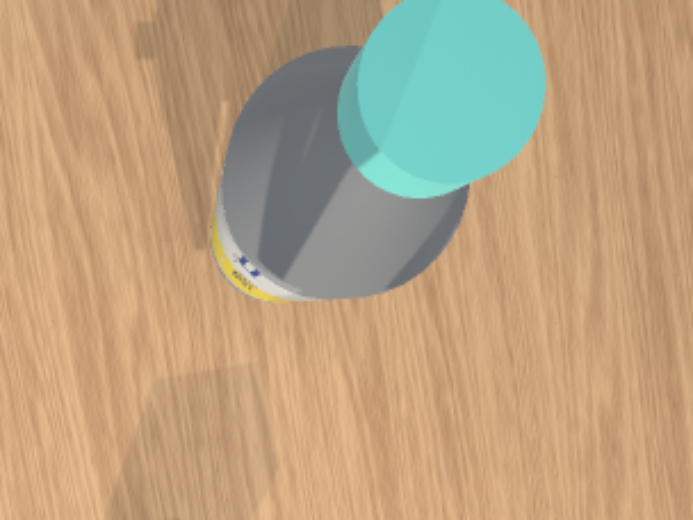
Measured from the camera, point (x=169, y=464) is 11.1 inches away.
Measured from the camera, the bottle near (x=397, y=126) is 4.0 inches away.
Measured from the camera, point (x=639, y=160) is 14.0 inches away.
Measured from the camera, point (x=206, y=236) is 11.6 inches away.
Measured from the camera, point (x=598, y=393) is 13.4 inches away.
